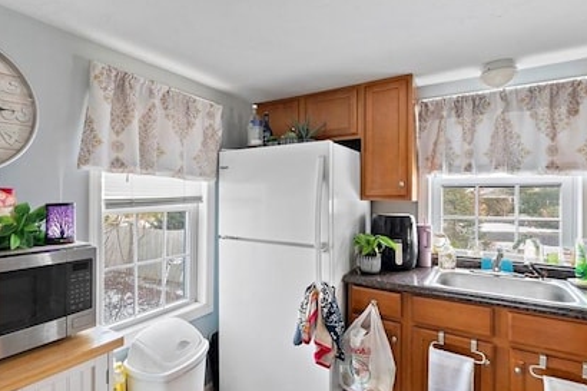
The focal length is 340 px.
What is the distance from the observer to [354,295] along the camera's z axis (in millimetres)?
2100

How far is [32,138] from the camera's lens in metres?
1.31

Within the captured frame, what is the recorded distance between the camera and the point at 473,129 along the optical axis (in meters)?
2.35

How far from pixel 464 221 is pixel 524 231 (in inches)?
12.7

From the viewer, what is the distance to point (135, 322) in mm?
1901

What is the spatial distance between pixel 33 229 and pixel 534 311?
6.84 feet

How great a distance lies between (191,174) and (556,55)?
7.02 ft

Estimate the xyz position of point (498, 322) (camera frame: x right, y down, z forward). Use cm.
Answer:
(96, 61, 179)

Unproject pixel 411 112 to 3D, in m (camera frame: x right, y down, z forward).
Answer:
(0.70, -0.51, 2.24)

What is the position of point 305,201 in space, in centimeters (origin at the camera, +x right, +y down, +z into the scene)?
(5, 3, 200)

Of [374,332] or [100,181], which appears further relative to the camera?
[374,332]

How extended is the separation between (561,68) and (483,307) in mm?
1447

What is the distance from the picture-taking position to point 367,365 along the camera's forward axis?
1928 mm

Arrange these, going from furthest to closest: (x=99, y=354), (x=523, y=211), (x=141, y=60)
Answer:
(x=523, y=211)
(x=141, y=60)
(x=99, y=354)

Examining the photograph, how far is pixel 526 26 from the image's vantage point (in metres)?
1.71

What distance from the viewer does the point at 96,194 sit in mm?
1605

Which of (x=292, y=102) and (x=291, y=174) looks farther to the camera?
(x=292, y=102)

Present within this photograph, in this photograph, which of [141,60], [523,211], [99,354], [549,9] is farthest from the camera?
[523,211]

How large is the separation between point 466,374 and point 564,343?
43cm

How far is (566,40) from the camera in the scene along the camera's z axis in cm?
189

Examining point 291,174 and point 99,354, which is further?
point 291,174

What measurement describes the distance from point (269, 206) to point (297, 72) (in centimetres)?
84

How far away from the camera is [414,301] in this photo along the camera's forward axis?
1.96m
